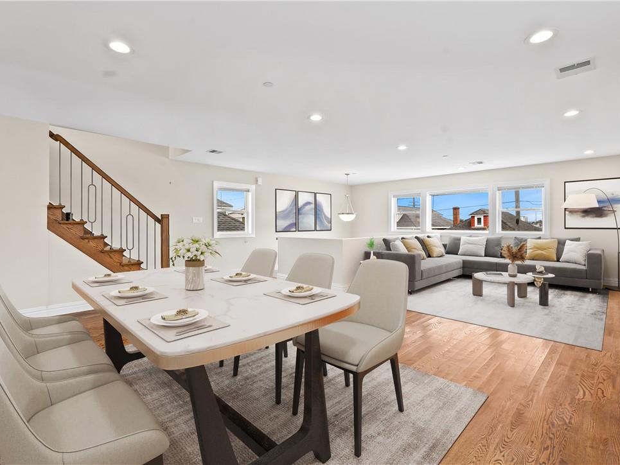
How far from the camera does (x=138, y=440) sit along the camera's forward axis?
107 cm

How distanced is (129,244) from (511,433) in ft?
18.3

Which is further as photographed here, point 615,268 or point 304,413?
point 615,268

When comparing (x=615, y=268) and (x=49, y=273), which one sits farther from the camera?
(x=615, y=268)

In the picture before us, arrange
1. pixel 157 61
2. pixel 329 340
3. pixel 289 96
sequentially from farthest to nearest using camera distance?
pixel 289 96 → pixel 157 61 → pixel 329 340

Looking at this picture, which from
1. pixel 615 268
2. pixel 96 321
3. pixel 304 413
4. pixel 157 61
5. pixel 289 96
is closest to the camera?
pixel 304 413

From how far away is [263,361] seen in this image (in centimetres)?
278

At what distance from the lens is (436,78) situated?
2.65 metres

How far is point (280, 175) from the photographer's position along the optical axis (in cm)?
769

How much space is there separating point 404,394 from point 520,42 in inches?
97.1

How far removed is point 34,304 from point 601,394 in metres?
5.71

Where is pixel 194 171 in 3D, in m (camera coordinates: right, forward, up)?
(-2.24, 6.25, 1.19)

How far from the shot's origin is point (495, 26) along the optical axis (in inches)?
77.1

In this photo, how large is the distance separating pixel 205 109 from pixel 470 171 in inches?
237

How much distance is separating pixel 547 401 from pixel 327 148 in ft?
13.2

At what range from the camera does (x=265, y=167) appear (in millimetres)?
6646

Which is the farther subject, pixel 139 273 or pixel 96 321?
pixel 96 321

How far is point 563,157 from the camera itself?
5795mm

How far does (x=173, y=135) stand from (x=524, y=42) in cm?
394

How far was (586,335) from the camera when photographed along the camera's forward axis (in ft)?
10.9

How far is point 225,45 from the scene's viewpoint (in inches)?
85.5

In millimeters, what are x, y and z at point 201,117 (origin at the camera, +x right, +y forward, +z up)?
(-1235, 3657, 1303)

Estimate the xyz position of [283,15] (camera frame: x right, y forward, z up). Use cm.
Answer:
(-16, 186, 126)
